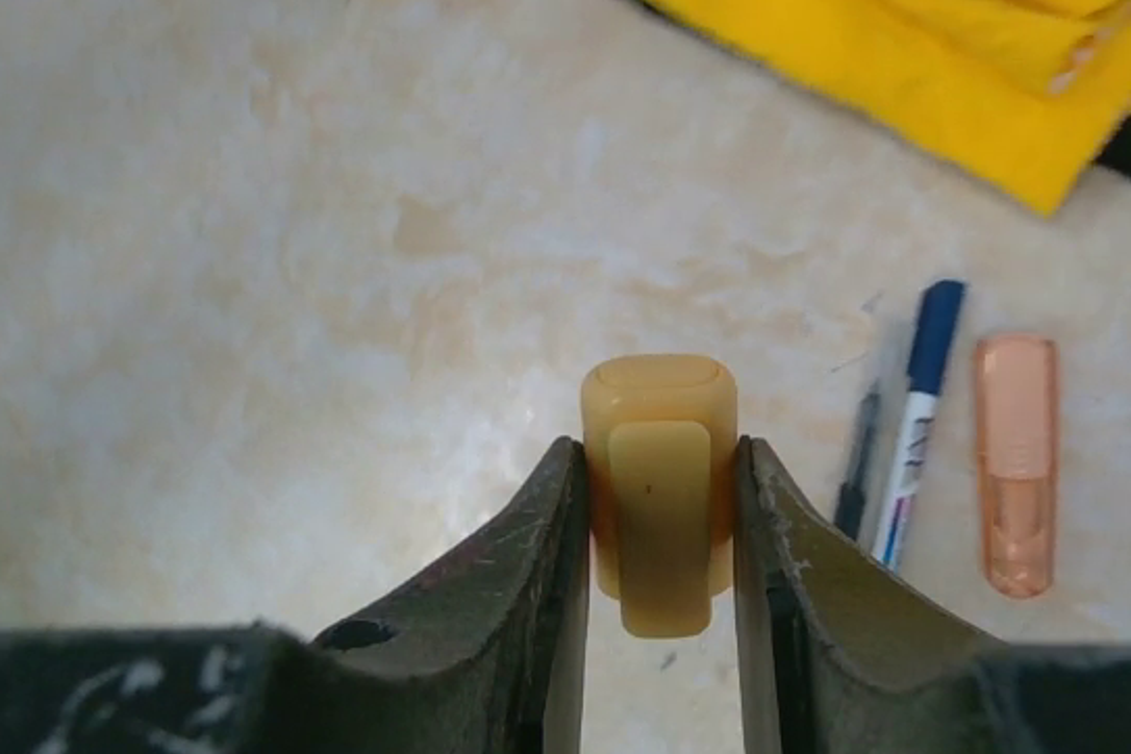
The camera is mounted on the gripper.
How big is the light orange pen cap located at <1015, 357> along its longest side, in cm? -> The overall length of the light orange pen cap located at <1015, 357> works out to 8.4 centimeters.
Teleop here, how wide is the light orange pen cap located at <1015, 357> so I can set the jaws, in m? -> For the light orange pen cap located at <1015, 357>, the width is 0.024 meters.
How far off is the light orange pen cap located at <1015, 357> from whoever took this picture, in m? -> From the lens, the light orange pen cap located at <1015, 357> is about 0.297 meters away.
